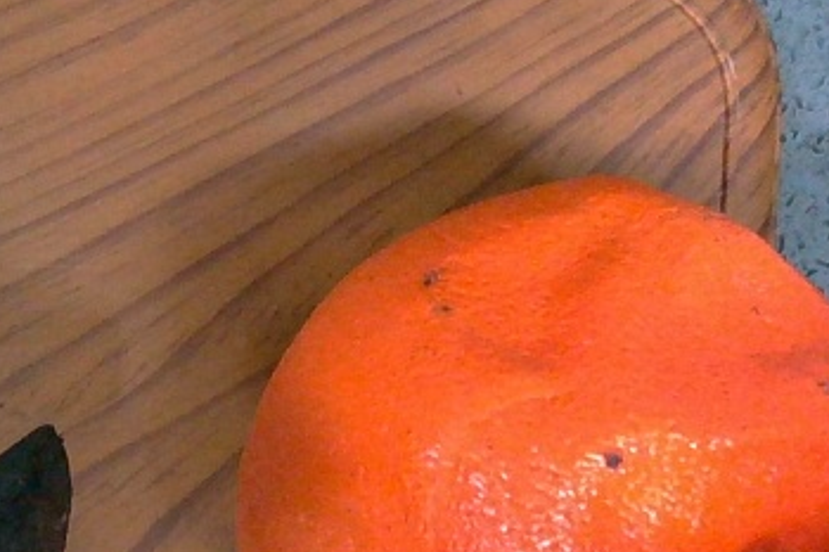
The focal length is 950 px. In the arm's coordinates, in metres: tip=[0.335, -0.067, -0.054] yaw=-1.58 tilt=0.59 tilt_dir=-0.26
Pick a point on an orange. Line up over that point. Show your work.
Orange: at (560, 517)
Spot straight below the gripper: (463, 466)
Offset right in the image ≈ 0.004 m
Offset up in the image ≈ -0.002 m
Image right, in the arm's axes = (cos(yaw), sin(yaw)) = (cos(-1.58), sin(-1.58)) = (-0.009, -1.000)
Image up, in the arm's axes = (-sin(yaw), cos(yaw)) = (1.000, -0.009)
Move = offset right × image right + offset up × image up = 0.004 × (-0.009, -1.000) + (-0.002) × (1.000, -0.009) = (-0.002, -0.004) m
Target = tip + move = (0.335, -0.067) + (-0.002, -0.004) = (0.333, -0.071) m
Length of the move = √((-0.002)² + (-0.004)²) = 0.004 m
Already lined up (within 0.02 m)? 0.004 < 0.02, so yes
